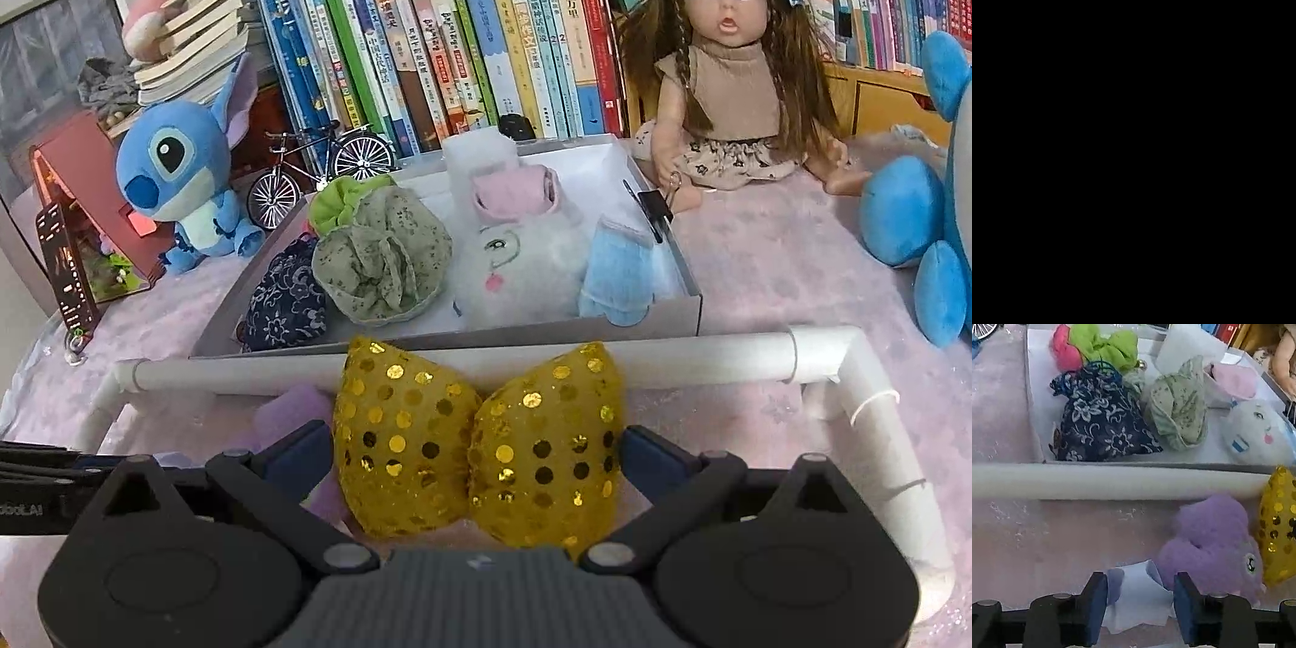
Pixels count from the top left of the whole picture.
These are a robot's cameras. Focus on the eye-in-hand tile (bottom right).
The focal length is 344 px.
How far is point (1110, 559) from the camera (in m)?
0.21
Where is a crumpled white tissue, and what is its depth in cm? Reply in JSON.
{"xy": [1140, 599], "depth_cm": 13.9}
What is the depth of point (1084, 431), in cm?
23.4
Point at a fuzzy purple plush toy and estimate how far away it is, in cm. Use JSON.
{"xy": [1211, 548], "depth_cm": 19.9}
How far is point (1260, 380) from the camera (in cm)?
41.1
